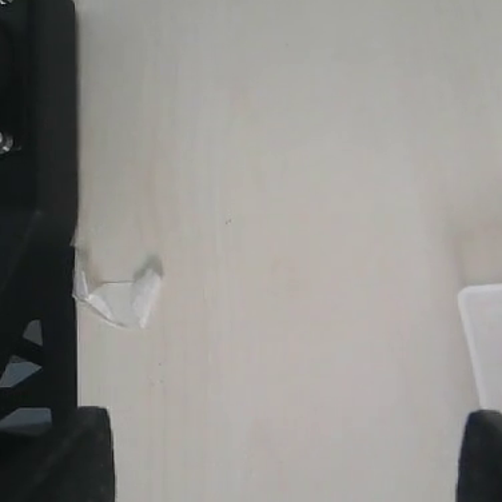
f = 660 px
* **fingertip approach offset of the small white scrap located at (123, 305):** 15 centimetres
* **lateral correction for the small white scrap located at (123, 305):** left by 6 centimetres
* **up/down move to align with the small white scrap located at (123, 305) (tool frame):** down by 3 centimetres
